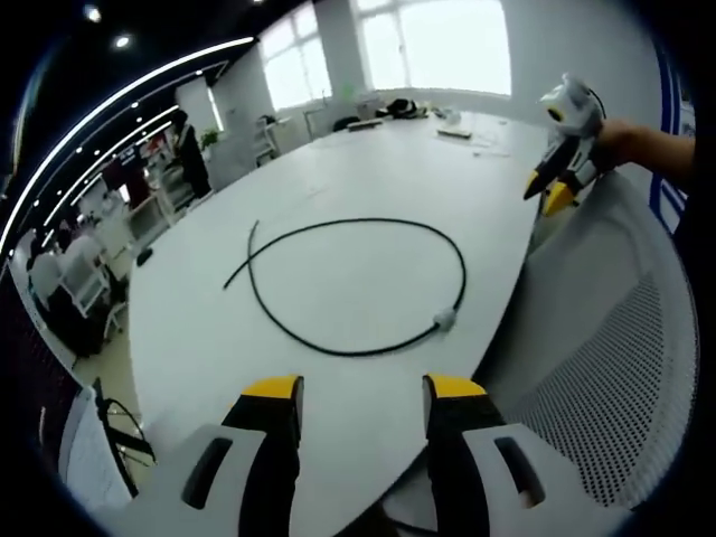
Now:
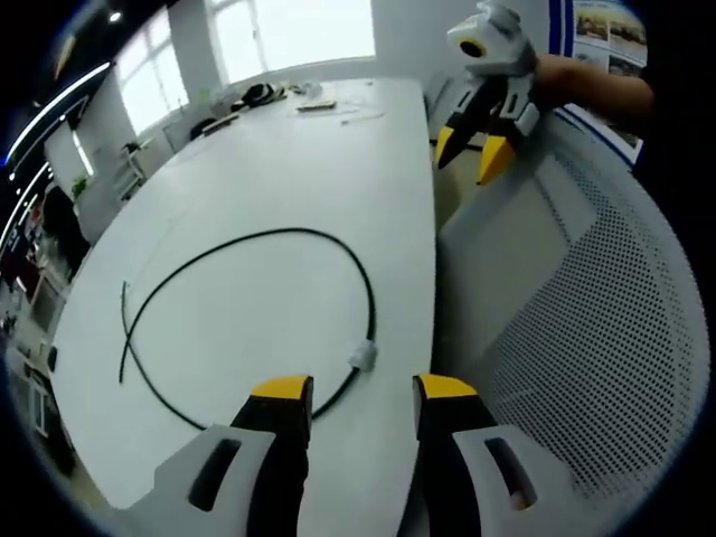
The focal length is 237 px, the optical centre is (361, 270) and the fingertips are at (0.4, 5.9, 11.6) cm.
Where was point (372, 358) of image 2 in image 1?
[451, 323]
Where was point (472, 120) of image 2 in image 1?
[552, 169]
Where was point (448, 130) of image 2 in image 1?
[534, 173]
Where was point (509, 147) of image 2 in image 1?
[569, 192]
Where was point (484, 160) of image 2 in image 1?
[549, 200]
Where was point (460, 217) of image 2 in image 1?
[545, 248]
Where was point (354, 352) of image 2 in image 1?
[439, 312]
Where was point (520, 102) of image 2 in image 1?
[582, 159]
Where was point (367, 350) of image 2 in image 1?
[450, 315]
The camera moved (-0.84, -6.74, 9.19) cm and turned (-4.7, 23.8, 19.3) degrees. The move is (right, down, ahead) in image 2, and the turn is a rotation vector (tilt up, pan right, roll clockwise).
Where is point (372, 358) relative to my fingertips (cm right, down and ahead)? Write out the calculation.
Match in image 1: (451, 323)
Lens distortion: small
With the camera's turn undone = (451, 323) rotated by (4.7, -23.8, -19.3) degrees = (358, 286)
Shift in y = 286 − 358 = -72 px
Pixels from centre = 286 − 270 = 16 px
Depth = (focal length × move down − pixels from centre × move ahead) ÷ shift = (237 × (-6.74) − 16 × 9.19) ÷ (-72) = (-1597.38 − 147.04) ÷ (-72) = -1744.42 ÷ (-72) = 24.2 cm
Right of the camera ≈ 1.2 cm
Down from the camera ≈ 9.6 cm
Offset = (right, down, depth) − fingertips = (1.2, 9.6, 24.2) − (0.4, 5.9, 11.6) = (0.8, 3.7, 12.6) cm
Would closing now pinch that exact spot? no
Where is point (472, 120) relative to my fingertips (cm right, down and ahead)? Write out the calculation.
Match in image 1: (552, 169)
Lens distortion: too large to triangulate
Estimated depth ≈ 19.5 cm
Right of the camera ≈ 11.9 cm
Down from the camera ≈ -16.0 cm
Offset = (right, down, depth) − fingertips = (11.9, -16.0, 19.5) − (0.4, 5.9, 11.6) = (11.5, -21.9, 7.9) cm
Would closing now pinch that exact spot? no
